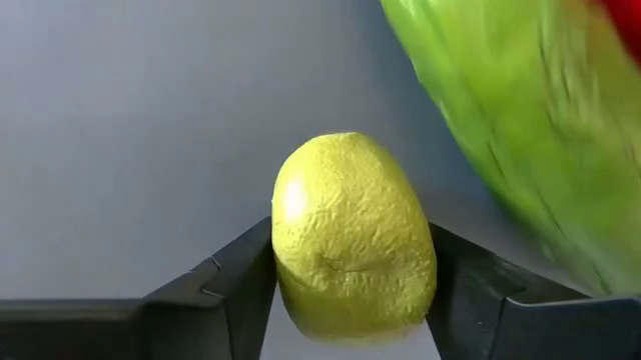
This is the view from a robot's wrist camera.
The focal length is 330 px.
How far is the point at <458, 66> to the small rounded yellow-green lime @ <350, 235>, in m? 0.053 meters
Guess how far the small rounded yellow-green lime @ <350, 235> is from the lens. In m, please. 0.074 meters
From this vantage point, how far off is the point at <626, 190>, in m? 0.092 meters
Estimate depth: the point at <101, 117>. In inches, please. 4.2 inches
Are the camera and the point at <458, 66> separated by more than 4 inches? No
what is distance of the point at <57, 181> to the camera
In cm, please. 11.0 centimeters
